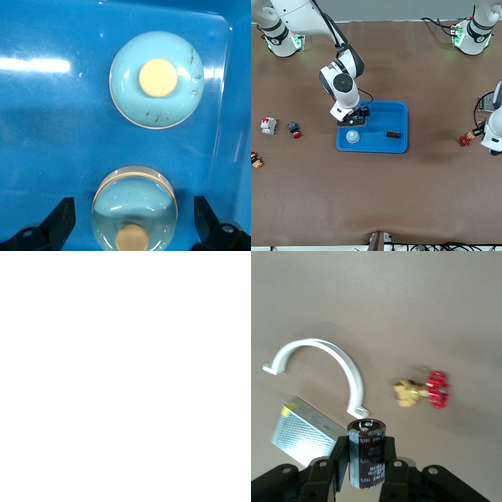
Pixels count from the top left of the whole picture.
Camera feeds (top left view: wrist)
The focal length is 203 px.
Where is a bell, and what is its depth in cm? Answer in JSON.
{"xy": [156, 86], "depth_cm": 10.4}
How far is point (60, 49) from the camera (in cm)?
14.3
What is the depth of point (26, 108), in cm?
15.0
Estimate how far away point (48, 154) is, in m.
0.155
